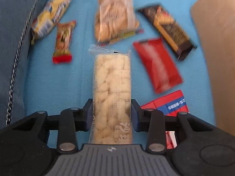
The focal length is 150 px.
Question: What distance separates the yellow pack at (52, 13) from the camera (centimetres)? No need to be exact. Number only.
Answer: 21

Question: Tell me the actual length of the red pouch at (158, 64). Give it in centimetres. No need to be exact. Number only.
Answer: 8

Question: Which is closer: the dark brown bar at (169, 29), the small red-ended bar at (63, 42)?
Answer: small red-ended bar

Question: Report the point-to-point distance between the yellow pack at (52, 13) and the dark brown bar at (169, 29). Give it in centimetres. No need to be exact. Number only.
Answer: 19

